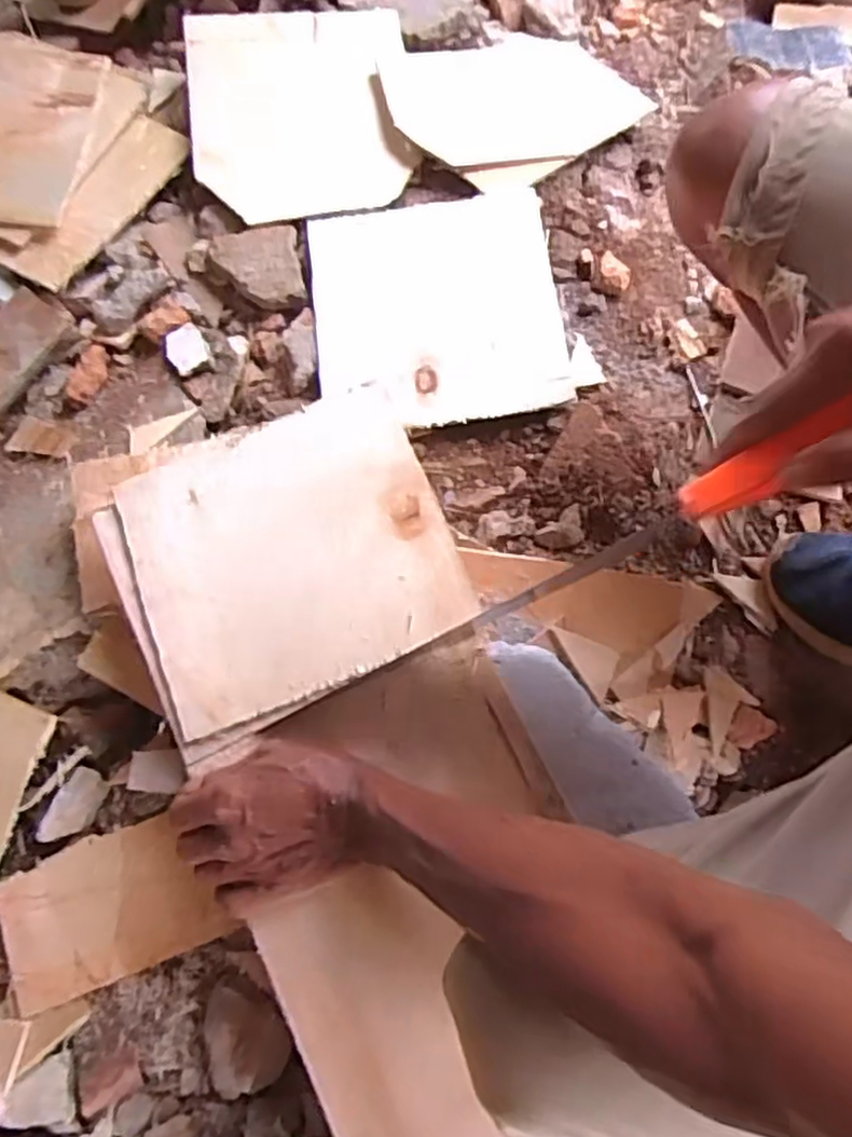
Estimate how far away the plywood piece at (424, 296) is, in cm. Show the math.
Edge pixels: (315, 331), (558, 297)
Physical size ≈ 22.2 cm
Size in pixels = sqrt((558 - 315)^2 + (331 - 297)^2) = 245 px
Focal length ≈ 750 px
Distance = focal length * physical size / size in pixels = 750 * 22.2 / 245 = 68.0 cm
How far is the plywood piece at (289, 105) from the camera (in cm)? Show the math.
Edge pixels: (191, 156), (421, 156)
Physical size ≈ 22.6 cm
Size in pixels = 421 - 191 = 230 px
Distance = focal length * physical size / size in pixels = 750 * 22.6 / 230 = 73.7 cm
